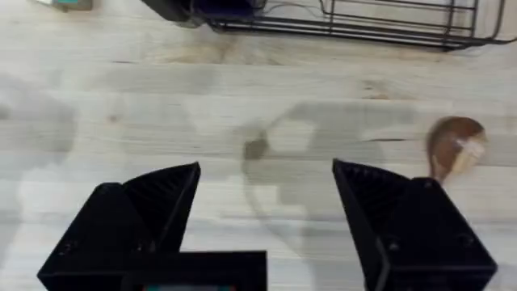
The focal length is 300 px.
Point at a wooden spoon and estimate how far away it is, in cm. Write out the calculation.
Location: (456, 137)
Opposite edges: (440, 119), (466, 169)
Size in pixels = √((466 − 440)² + (169 − 119)²) = 56 px
Real size ≈ 7.7 cm
Distance from the camera = focal length × real size ÷ size in pixels = 300 × 7.7 ÷ 56 = 41.2 cm
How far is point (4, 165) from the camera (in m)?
0.45
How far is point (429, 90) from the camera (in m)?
0.42
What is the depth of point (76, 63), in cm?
44.3
